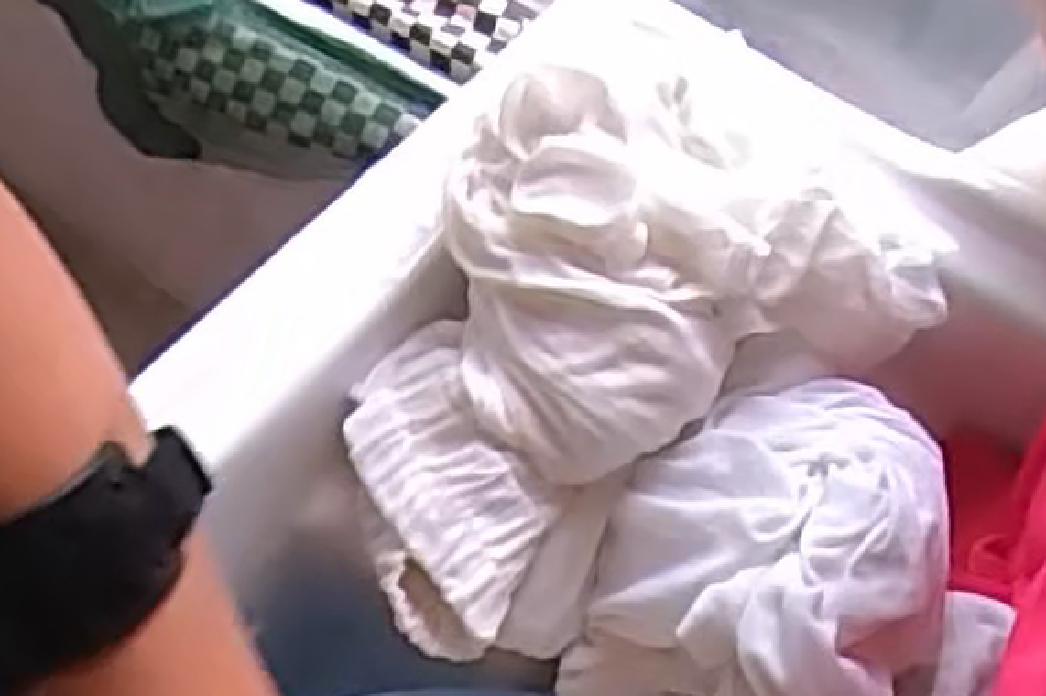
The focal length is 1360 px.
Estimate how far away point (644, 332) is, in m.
0.442
